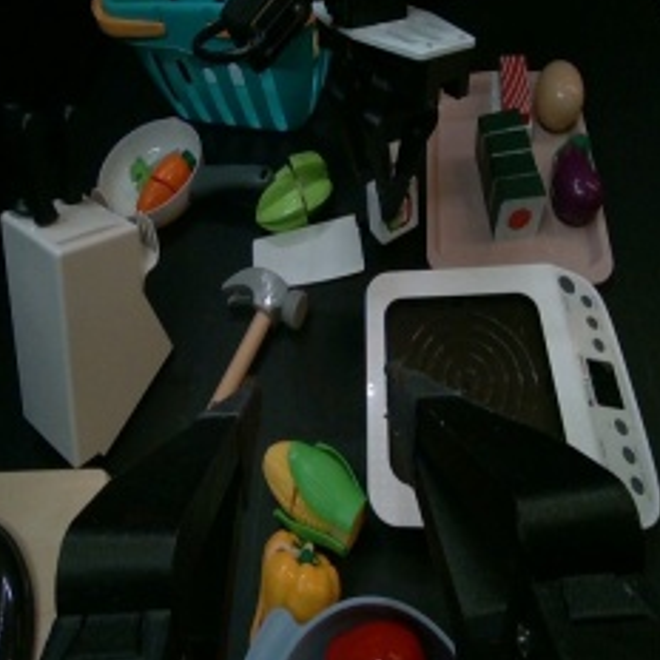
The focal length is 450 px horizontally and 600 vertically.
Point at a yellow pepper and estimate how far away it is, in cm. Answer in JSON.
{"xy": [300, 581], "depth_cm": 24.8}
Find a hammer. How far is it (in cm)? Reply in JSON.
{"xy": [263, 288], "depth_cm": 36.5}
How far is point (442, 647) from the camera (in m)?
0.218
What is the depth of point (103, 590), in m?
0.069
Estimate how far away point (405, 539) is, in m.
0.290
